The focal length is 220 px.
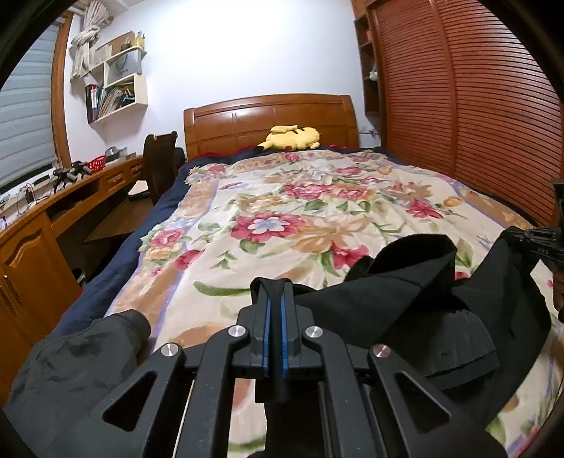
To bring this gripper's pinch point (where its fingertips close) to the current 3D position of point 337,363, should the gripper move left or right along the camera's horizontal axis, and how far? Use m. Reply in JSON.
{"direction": "right", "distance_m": 0.020}

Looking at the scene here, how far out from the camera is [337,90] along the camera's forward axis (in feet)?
4.91

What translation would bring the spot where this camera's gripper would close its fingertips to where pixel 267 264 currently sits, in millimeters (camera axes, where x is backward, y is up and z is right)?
(-306, -20, -20)

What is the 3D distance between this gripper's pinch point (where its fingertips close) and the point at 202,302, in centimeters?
26.9

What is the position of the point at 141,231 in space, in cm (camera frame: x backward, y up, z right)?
(-65.0, 2.1, -47.1)

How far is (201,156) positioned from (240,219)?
1.03 metres

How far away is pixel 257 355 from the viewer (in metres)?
0.07

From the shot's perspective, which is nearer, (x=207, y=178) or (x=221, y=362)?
(x=221, y=362)

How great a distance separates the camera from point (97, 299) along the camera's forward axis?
34.4 centimetres

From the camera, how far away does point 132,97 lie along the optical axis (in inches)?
44.70

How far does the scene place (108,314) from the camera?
0.32m

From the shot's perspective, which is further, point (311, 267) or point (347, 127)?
point (347, 127)

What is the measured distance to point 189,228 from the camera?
639 millimetres

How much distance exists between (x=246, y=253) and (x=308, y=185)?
20.66 inches

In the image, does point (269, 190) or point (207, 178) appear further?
point (207, 178)

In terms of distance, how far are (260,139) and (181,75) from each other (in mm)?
900

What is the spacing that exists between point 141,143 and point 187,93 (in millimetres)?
580

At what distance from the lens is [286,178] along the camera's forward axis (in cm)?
100.5

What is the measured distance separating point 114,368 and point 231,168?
125.3 centimetres

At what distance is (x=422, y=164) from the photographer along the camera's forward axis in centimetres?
105.9

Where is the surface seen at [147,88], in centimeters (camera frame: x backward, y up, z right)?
(-125.2, 123.5, -108.1)

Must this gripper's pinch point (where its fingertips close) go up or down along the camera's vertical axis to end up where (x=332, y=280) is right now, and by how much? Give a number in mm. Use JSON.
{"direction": "down", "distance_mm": 44}

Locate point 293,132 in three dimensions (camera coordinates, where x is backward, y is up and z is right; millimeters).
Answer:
(-1434, 753, 116)

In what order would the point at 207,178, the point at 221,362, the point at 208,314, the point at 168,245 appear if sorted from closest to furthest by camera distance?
the point at 221,362 → the point at 208,314 → the point at 168,245 → the point at 207,178

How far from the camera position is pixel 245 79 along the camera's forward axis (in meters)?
1.39

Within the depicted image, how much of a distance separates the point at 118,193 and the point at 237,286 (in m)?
1.35

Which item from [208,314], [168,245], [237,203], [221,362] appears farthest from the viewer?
[237,203]
